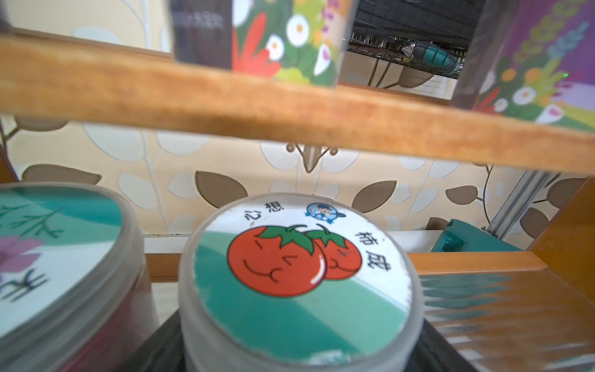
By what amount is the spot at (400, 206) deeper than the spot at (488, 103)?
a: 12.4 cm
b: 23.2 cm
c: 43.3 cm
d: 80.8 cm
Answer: c
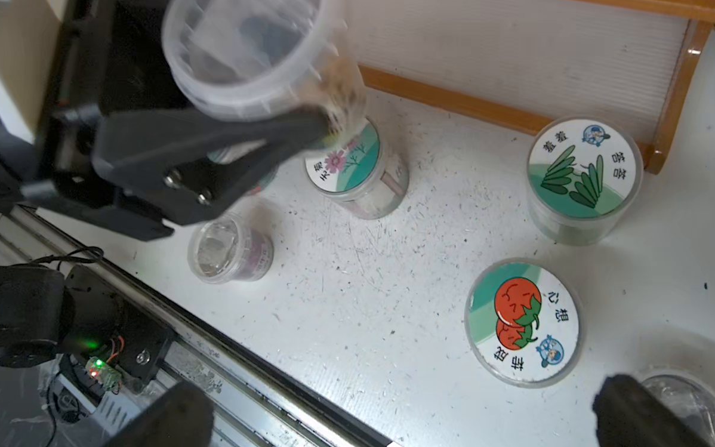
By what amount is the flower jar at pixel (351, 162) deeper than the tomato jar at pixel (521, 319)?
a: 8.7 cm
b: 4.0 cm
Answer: a
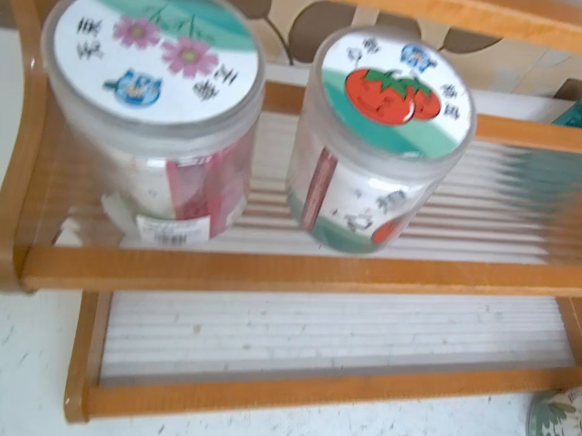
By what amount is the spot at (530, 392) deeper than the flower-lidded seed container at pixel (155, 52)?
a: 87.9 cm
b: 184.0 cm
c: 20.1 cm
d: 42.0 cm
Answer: c
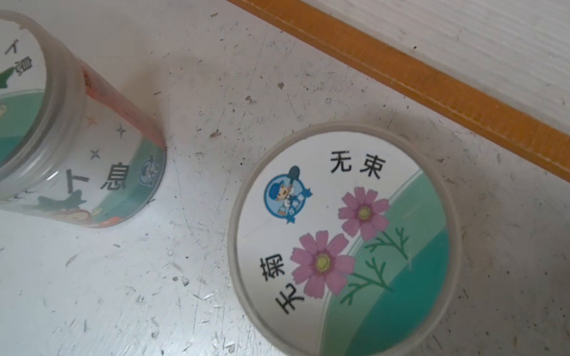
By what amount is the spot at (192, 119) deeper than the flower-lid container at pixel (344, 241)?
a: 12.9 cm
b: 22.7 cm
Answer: a
